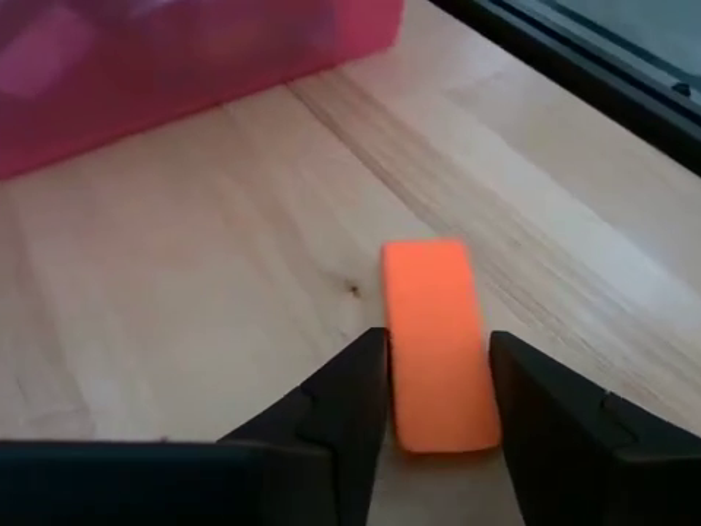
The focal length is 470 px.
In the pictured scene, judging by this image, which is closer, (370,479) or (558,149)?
(370,479)

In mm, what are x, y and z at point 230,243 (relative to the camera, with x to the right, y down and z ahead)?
(-32, -5, 131)

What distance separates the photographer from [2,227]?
13.7 cm

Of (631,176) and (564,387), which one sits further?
(631,176)

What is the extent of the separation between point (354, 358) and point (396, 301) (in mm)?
27

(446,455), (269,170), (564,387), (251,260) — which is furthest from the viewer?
(269,170)

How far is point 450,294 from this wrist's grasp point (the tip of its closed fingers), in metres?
0.014

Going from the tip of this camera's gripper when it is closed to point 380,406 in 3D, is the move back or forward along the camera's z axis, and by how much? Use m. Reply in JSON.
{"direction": "back", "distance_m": 0.018}

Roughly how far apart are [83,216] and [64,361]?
4.5 cm

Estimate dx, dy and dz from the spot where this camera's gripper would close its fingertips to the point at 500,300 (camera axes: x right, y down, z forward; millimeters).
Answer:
(19, -11, 10)

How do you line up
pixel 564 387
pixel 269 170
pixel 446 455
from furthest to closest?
pixel 269 170 → pixel 446 455 → pixel 564 387

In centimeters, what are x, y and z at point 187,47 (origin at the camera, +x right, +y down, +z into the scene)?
(-5.0, -6.7, 15.1)

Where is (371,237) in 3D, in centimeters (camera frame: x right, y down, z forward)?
(0.6, -0.7, 13.1)

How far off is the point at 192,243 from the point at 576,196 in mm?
113

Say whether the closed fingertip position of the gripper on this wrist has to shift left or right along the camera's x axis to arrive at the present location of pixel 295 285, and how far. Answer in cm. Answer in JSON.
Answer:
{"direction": "left", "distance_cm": 3.3}

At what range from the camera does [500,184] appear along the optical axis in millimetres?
143

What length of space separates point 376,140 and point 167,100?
0.230 feet

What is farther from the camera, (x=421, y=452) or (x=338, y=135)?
(x=338, y=135)

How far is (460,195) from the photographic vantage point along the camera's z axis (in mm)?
140

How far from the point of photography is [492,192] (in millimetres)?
141

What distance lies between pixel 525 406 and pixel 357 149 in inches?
3.94

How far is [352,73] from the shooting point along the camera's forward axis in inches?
7.08

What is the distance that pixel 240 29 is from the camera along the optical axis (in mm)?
156

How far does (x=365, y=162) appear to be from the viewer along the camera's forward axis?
5.88 inches

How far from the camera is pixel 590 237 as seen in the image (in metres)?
0.130

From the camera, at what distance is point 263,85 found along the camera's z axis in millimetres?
176

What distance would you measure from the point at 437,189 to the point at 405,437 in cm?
7.8
